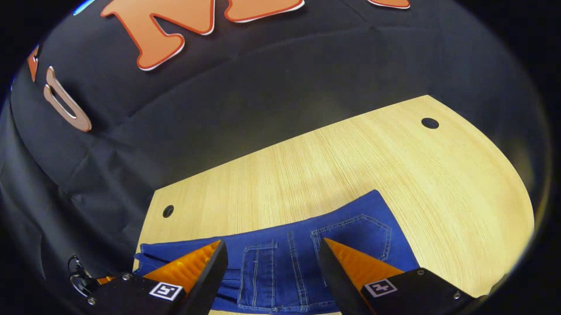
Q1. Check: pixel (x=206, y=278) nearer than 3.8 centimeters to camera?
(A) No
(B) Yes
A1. A

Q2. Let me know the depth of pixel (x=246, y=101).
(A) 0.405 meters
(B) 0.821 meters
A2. A

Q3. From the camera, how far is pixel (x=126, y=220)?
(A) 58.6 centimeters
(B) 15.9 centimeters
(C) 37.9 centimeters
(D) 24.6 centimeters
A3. A

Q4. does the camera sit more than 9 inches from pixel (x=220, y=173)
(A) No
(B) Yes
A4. B

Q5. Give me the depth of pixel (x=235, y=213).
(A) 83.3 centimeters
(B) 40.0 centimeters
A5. B

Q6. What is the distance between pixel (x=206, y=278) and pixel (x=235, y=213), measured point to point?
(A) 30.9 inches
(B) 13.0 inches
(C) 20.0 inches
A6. B

